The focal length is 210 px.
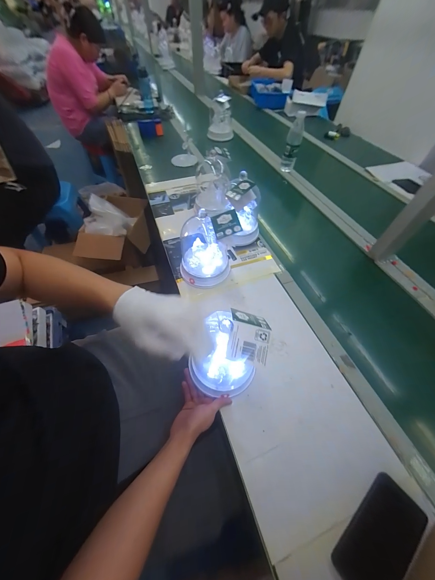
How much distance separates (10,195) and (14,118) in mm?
395

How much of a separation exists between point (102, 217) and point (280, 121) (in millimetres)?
1406

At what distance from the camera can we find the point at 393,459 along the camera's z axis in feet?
1.311

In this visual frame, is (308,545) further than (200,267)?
No

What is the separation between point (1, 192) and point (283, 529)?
1.809 metres

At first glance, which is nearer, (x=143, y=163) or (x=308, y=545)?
(x=308, y=545)

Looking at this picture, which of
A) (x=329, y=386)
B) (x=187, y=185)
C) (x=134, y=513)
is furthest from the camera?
(x=187, y=185)

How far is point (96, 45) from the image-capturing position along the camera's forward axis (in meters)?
1.487

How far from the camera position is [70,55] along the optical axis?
1.395 m

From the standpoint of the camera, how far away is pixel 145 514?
288mm

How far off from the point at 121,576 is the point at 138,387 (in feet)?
0.772

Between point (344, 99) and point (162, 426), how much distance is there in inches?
80.19

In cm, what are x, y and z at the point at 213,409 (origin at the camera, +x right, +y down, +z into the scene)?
(-0.9, 24.5, 42.2)

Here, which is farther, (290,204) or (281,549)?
(290,204)

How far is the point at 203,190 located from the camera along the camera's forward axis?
896 millimetres

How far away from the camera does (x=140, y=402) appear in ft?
1.347

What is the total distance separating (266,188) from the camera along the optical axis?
45.53 inches

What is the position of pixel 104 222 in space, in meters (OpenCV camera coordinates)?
(-0.642, -0.387, 1.173)

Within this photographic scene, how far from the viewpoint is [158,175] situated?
1.049m

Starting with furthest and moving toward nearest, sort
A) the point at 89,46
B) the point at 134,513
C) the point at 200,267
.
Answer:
1. the point at 89,46
2. the point at 200,267
3. the point at 134,513

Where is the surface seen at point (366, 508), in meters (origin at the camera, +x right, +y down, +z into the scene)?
(0.264, 0.386, 0.365)

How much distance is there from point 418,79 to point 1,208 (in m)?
2.631

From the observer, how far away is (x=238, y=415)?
1.426 ft
